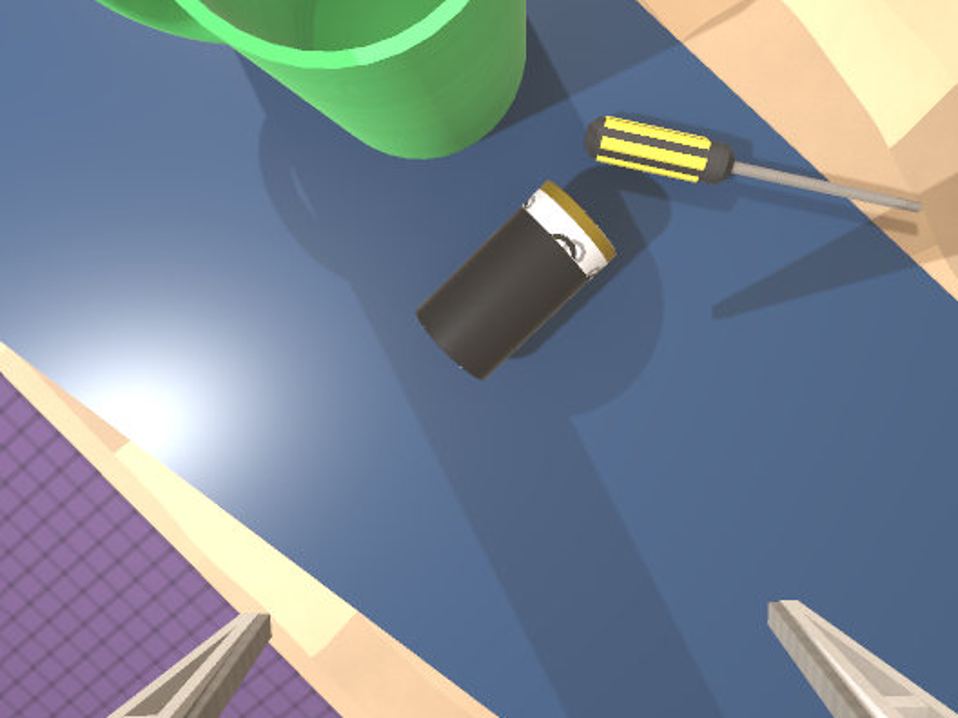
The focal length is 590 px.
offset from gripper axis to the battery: left 0.0 centimeters, up 5.3 centimeters
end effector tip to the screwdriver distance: 15.4 centimeters
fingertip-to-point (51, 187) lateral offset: left 16.5 centimeters
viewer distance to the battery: 18.0 centimeters
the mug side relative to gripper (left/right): left
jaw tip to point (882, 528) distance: 19.1 centimeters
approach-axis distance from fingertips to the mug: 12.1 centimeters
